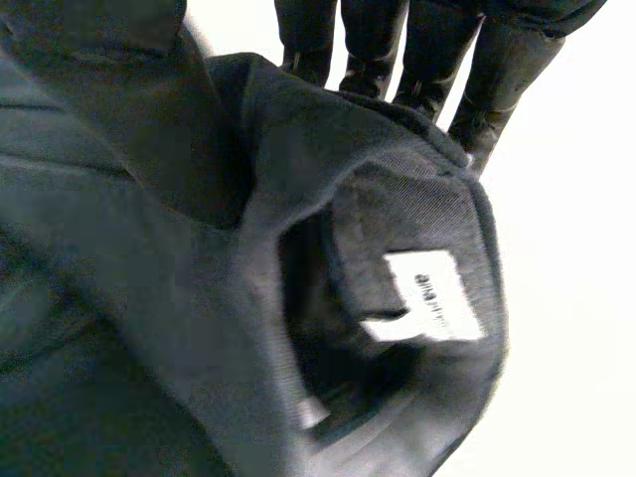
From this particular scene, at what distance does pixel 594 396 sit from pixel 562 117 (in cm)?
39.6

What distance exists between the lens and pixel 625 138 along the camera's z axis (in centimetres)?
51.5

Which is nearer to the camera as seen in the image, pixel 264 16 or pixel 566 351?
pixel 566 351

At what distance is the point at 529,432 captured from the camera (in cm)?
58.5

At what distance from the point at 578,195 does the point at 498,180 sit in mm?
106

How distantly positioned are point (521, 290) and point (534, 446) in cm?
23.9

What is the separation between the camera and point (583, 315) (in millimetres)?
548

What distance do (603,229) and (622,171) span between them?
8.0 centimetres

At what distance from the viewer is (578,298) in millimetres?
549

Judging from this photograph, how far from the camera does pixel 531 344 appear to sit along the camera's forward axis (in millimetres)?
575

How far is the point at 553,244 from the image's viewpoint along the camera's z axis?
554mm

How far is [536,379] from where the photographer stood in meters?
0.576

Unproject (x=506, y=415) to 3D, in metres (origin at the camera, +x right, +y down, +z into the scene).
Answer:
(0.294, 0.277, 0.594)

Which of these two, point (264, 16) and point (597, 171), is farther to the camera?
point (264, 16)

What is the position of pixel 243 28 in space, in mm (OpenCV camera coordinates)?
(-125, -368, 691)

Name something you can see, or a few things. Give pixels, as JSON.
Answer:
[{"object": "white label", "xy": [432, 299]}]

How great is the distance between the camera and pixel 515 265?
57.3cm

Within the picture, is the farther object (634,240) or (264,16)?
(264,16)
